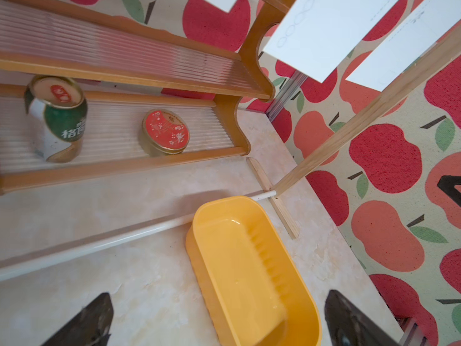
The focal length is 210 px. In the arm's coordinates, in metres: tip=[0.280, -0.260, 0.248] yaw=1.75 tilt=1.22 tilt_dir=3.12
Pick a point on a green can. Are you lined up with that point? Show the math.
Green can: pixel (54, 96)
Where the gripper would land if lowered straight down: (126, 345)
Gap right in the image: about -0.159 m
Gap up in the image: about 0.213 m
Image right, in the arm's axes = (cos(yaw), sin(yaw)) = (cos(1.75), sin(1.75)) = (-0.178, 0.984)
Image up, in the arm's axes = (-sin(yaw), cos(yaw)) = (-0.984, -0.178)
Move = gap right * image right + gap up * image up = -0.159 * (-0.178, 0.984) + 0.213 * (-0.984, -0.178) = (-0.181, -0.194) m
Target = tip + move = (0.280, -0.260) + (-0.181, -0.194) = (0.099, -0.454) m
Length of the move = sqrt((-0.181)^2 + (-0.194)^2) = 0.265 m
Lined up (within 0.02 m)? 0.265 >= 0.02, so no
